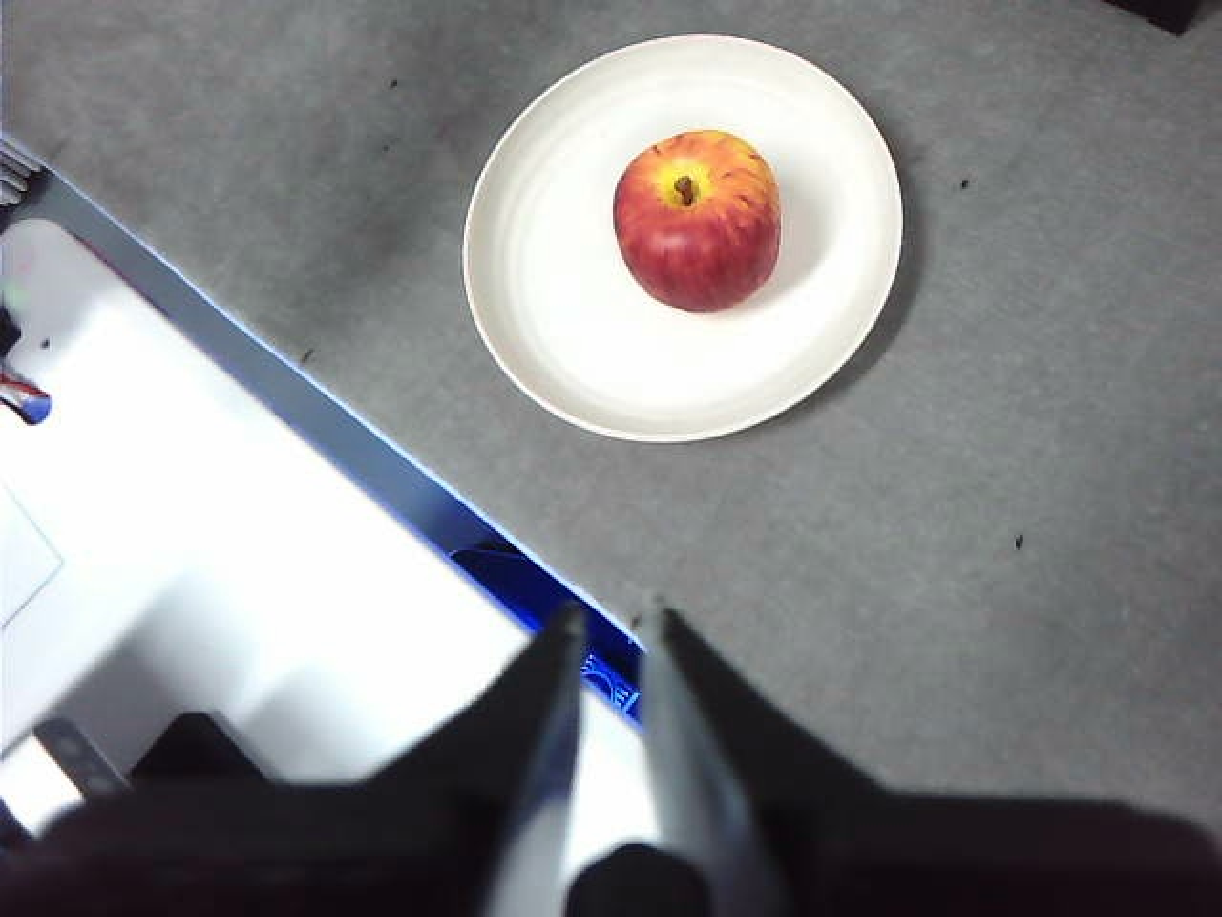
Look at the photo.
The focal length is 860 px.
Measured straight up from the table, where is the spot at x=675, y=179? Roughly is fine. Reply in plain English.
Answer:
The spot at x=675, y=179 is 63 mm above the table.
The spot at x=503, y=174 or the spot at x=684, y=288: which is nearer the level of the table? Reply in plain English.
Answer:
Of the spot at x=503, y=174 and the spot at x=684, y=288, the spot at x=503, y=174 is lower.
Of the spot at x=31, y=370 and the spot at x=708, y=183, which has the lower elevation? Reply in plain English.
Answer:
Of the spot at x=31, y=370 and the spot at x=708, y=183, the spot at x=31, y=370 is lower.
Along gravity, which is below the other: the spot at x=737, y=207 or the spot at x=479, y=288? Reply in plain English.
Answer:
The one that's lower is the spot at x=479, y=288.
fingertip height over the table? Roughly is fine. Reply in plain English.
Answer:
The tool tip's height over the table is 246 mm.
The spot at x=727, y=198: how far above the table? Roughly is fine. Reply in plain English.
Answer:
Relative to the table, the height of the spot at x=727, y=198 is 66 mm.
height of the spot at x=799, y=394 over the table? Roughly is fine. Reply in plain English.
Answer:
Measured up from the table, the spot at x=799, y=394 is at 18 mm.
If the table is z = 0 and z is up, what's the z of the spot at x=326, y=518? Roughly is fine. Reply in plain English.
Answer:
Relative to the table, the height of the spot at x=326, y=518 is 0 mm.
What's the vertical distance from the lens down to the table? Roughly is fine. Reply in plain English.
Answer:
The camera is 379 mm above the table.
